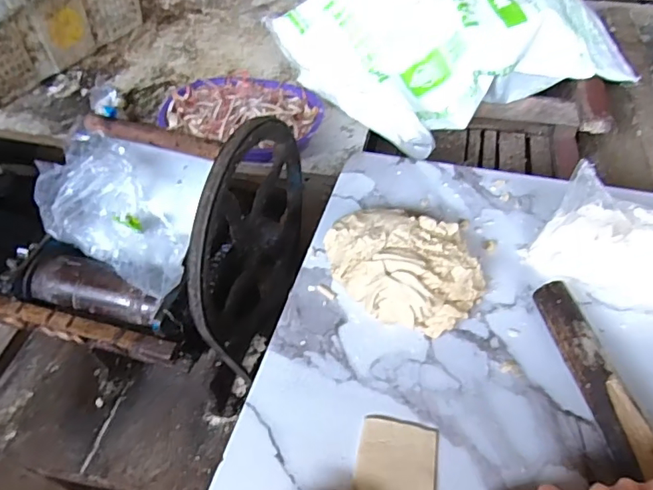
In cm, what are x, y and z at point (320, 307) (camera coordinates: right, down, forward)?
(-0.4, 6.4, 52.1)

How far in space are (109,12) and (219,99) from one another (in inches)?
19.15

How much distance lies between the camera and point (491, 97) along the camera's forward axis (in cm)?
101.5

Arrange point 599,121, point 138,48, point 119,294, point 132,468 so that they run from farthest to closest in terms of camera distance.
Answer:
point 138,48
point 599,121
point 132,468
point 119,294

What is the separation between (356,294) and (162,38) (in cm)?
106.7

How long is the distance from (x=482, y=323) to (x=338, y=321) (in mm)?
144

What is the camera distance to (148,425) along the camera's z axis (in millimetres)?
690

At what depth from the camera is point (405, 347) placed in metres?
0.48

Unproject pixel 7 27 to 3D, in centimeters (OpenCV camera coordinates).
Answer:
(-63.1, -43.6, 106.7)

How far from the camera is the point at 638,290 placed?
1.572 feet

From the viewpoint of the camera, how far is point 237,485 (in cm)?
42.0

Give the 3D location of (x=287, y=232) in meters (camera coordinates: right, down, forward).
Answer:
(-0.050, -0.018, 0.687)

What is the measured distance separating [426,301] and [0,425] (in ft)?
1.95

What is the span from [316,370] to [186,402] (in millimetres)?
299

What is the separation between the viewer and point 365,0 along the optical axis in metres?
1.01

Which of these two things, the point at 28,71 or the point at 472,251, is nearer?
the point at 472,251

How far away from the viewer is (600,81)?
974mm

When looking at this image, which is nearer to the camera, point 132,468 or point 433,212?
point 433,212

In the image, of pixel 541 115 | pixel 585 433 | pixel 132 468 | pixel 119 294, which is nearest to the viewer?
pixel 585 433

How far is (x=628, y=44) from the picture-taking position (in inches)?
47.05

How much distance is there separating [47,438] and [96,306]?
268 mm

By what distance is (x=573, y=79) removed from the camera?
98.7 centimetres

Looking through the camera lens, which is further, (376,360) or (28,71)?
(28,71)
